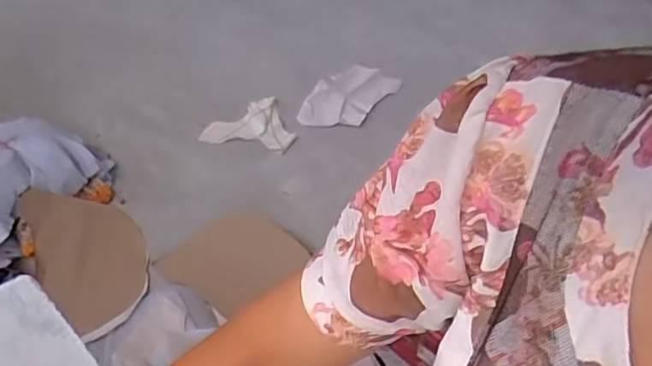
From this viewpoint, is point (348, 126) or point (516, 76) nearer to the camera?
point (516, 76)

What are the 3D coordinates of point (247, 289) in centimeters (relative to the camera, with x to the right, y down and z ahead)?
(-14.5, 19.7, 109.7)

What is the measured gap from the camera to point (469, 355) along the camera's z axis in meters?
0.27

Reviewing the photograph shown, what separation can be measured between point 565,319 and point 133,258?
0.91m

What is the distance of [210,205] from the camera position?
1.14 m

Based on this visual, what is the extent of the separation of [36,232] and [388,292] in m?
0.88

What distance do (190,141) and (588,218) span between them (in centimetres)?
105.1

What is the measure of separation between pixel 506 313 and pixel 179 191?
974 millimetres

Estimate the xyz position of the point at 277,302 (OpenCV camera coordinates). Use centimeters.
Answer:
(-2.9, 7.2, 36.0)

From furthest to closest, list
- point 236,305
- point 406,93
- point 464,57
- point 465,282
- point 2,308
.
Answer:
point 464,57, point 406,93, point 236,305, point 2,308, point 465,282

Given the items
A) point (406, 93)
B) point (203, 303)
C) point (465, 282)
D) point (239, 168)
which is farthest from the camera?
point (406, 93)

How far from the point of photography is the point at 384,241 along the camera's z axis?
28.5cm

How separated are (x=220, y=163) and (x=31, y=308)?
0.73 m

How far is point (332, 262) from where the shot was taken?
1.054ft

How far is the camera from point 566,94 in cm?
23.8

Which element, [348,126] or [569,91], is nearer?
[569,91]

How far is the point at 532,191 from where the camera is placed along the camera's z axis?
9.61 inches

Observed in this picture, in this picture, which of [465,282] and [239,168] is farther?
[239,168]

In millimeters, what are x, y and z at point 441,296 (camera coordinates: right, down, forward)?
(55, 54, 281)

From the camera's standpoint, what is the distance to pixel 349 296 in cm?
30.8

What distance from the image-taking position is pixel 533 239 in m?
0.24

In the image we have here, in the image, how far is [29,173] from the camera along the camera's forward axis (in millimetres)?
1024

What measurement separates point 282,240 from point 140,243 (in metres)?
0.26
